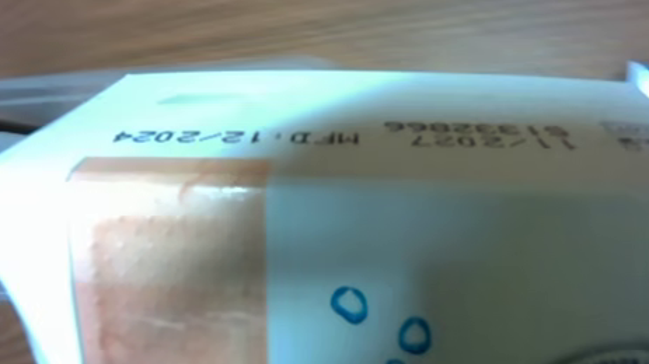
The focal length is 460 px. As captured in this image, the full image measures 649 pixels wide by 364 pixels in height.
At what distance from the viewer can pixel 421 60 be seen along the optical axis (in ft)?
1.042

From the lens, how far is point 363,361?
49 mm

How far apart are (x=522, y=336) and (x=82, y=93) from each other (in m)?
0.420

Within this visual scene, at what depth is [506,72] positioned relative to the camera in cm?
30.2

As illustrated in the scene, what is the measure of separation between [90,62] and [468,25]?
0.304 meters

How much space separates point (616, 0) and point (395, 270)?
0.327 meters

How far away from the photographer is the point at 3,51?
16.30 inches

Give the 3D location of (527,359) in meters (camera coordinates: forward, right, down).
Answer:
(0.047, 0.022, 0.019)

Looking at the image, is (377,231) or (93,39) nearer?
(377,231)

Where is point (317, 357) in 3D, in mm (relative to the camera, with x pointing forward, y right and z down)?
(50, -1, 19)

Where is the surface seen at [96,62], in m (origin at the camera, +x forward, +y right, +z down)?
(0.388, -0.187, -0.099)

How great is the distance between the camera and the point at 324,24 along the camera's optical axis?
33.7cm

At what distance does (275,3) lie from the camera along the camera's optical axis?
1.143 ft

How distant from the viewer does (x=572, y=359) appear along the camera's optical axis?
0.047 m

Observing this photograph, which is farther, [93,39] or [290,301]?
[93,39]

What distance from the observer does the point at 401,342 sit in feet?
0.157

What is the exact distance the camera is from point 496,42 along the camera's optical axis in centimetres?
30.4

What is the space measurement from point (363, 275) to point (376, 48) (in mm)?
301

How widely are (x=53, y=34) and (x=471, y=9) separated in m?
0.342

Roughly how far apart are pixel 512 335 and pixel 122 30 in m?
0.408
